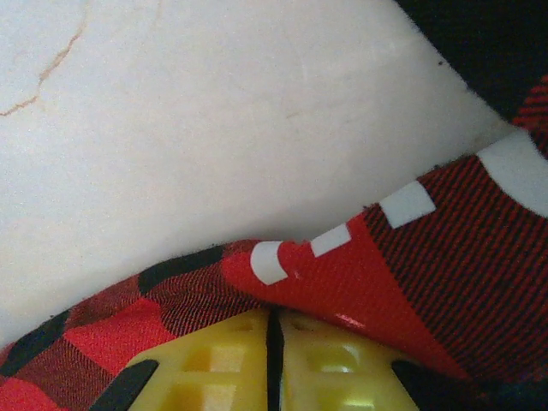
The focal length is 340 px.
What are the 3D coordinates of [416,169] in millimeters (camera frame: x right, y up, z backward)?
(30, 7, -69)

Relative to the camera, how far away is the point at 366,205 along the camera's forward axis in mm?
75

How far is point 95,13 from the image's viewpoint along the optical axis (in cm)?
9.1

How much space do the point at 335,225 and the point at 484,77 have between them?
0.135 ft

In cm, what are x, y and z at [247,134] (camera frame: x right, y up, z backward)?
(-0.6, 1.7, -8.2)

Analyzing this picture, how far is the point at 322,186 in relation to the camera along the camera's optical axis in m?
0.078

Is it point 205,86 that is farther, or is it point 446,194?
point 205,86

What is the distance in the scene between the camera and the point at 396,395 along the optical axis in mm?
54

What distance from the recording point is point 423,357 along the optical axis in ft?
0.216

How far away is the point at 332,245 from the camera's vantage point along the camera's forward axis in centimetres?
7.1

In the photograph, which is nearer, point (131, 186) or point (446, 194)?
point (446, 194)

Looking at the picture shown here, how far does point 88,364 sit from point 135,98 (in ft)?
0.282

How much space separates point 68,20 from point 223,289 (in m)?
0.088

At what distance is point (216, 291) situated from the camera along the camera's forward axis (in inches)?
3.42

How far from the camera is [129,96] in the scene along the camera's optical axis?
0.307 ft

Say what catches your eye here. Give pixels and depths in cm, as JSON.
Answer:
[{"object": "edge bearing white lettering", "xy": [330, 241], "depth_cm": 7.2}]

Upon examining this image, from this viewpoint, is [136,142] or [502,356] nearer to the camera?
[502,356]
